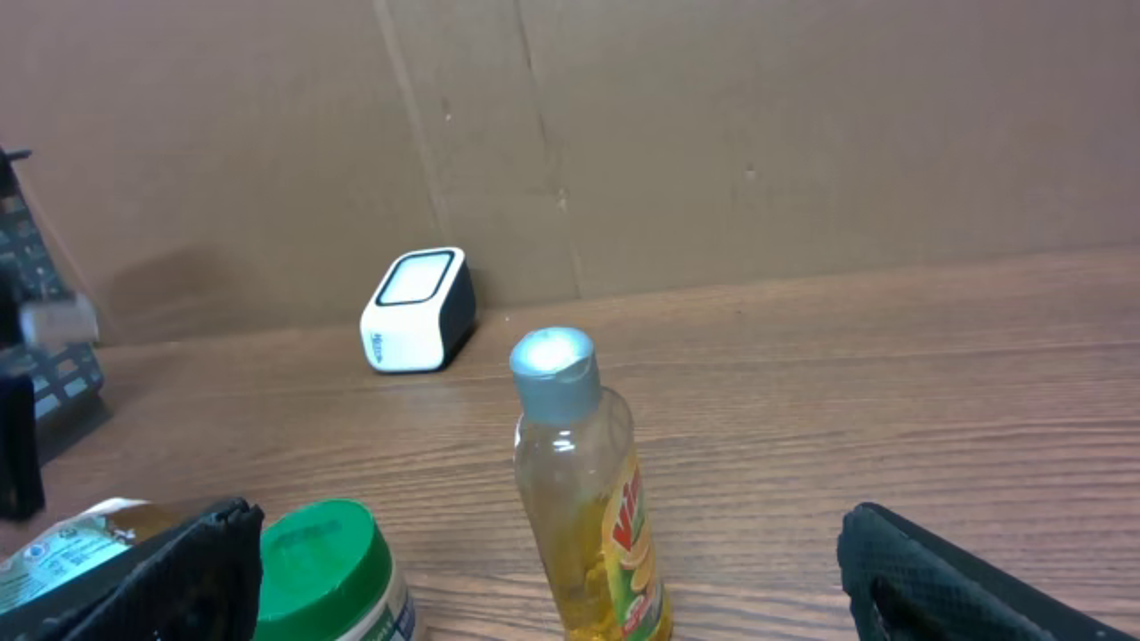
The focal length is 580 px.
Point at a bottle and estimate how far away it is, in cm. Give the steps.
Position in the image: (576, 454)
Edge pixels: (522, 501), (639, 477)
Apparent size = √((639 - 522)² + (501 - 477)²) = 119 px
Real size ≈ 4.6 cm
Depth = focal length · real size / apparent size = 580 · 4.6 / 119 = 22.4 cm
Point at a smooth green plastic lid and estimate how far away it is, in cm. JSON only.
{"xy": [326, 558], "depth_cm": 25.1}
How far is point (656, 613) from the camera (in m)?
0.25
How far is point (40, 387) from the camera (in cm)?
55.6
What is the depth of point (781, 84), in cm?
52.3
